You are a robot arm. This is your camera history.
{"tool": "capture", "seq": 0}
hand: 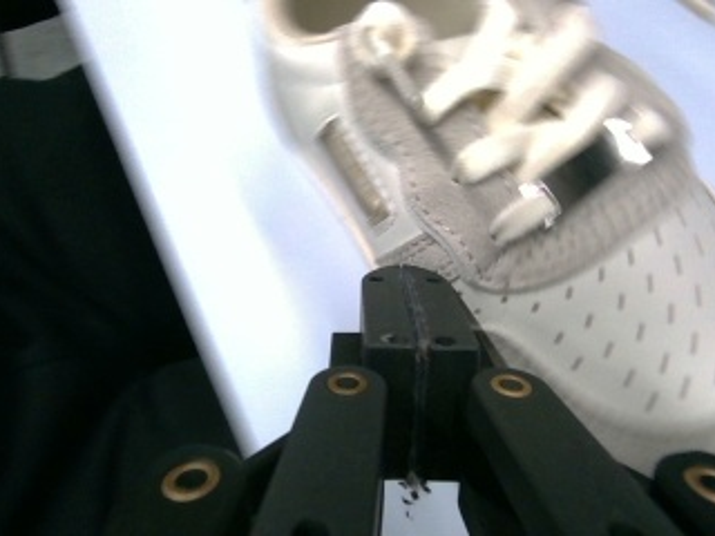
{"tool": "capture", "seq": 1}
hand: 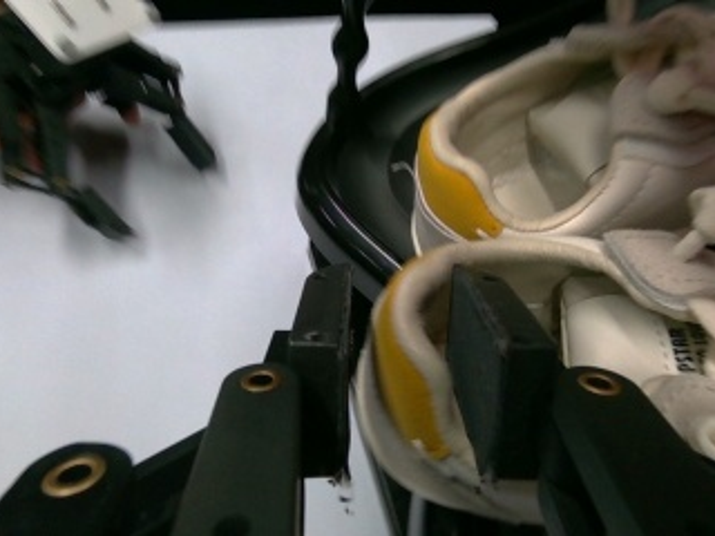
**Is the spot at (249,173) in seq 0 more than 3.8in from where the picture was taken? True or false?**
True.

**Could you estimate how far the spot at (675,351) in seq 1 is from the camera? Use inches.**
Estimated at 3.9in.

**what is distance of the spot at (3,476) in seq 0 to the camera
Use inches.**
8.3in, roughly.

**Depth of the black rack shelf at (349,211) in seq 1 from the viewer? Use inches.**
Close to 8.5in.

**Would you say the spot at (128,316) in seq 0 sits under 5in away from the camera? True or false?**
False.

